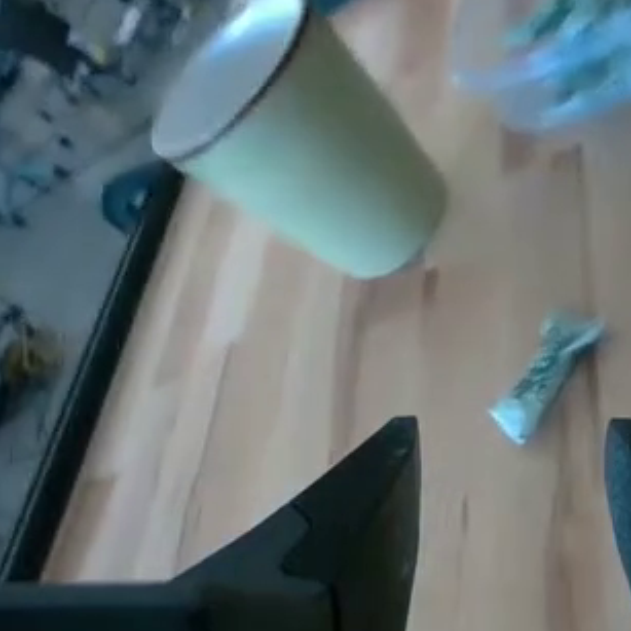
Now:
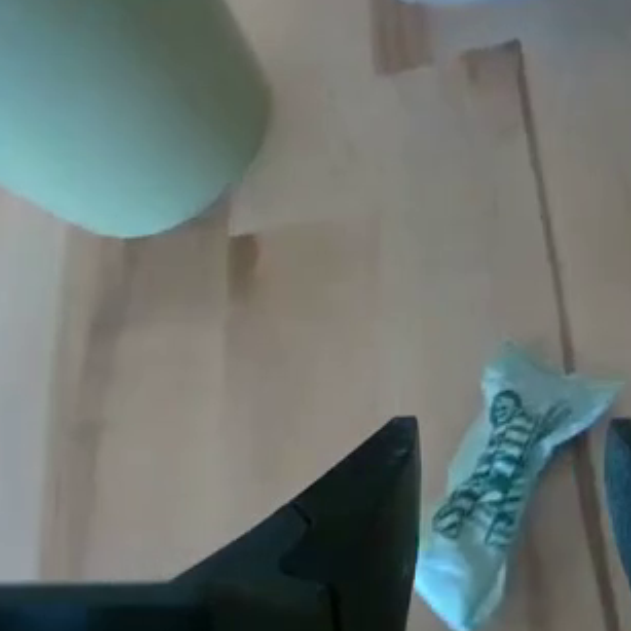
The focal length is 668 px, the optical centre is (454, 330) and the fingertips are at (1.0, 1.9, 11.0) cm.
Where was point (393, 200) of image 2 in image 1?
[508, 244]
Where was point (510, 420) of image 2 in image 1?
[552, 340]
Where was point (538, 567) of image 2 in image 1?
[564, 420]
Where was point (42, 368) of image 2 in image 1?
[328, 351]
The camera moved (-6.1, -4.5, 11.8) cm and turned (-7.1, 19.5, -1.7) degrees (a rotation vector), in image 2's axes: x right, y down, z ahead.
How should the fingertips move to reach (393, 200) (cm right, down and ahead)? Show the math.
In image 1: (508, 244)
Lens distortion: small
Without the rotation = (508, 244) rotated by (7.1, -19.5, 1.7) degrees = (279, 151)
Disparity in x = 279 - 393 = -114 px
Pixels from centre = 279 - 454 = -175 px
Depth = (focal length * move right - pixels from centre * move ahead) / disparity = (668 * (-6.1) - (-175) * 11.8) / (-114) = (-4074.8 - (-2065)) / (-114) = -2009.8 / (-114) = 17.6 cm
Right of the camera = (x - centre x) * depth / focal length = (393 - 454) * 17.6 / 668 = -1.6 cm
Down from the camera = (y - centre y) * depth / focal length = (200 - 330) * 17.6 / 668 = -3.4 cm
From the fingertips = (right, down, depth) - fingertips = (-1.6, -3.4, 17.6) - (1.0, 1.9, 11.0) = (-2.6, -5.3, 6.6) cm
Between the fingers? no
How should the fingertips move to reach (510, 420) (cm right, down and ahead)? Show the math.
In image 1: (552, 340)
Lens distortion: small
Without the rotation = (552, 340) rotated by (7.1, -19.5, 1.7) degrees = (323, 255)
Disparity in x = 323 - 510 = -187 px
Pixels from centre = 323 - 454 = -131 px
Depth = (focal length * move right - pixels from centre * move ahead) / disparity = (668 * (-6.1) - (-131) * 11.8) / (-187) = (-4074.8 - (-1545.8)) / (-187) = -2529 / (-187) = 13.5 cm
Right of the camera = (x - centre x) * depth / focal length = (510 - 454) * 13.5 / 668 = 1.1 cm
Down from the camera = (y - centre y) * depth / focal length = (420 - 330) * 13.5 / 668 = 1.8 cm
From the fingertips = (right, down, depth) - fingertips = (1.1, 1.8, 13.5) - (1.0, 1.9, 11.0) = (0.1, -0.1, 2.5) cm
Between the fingers? no
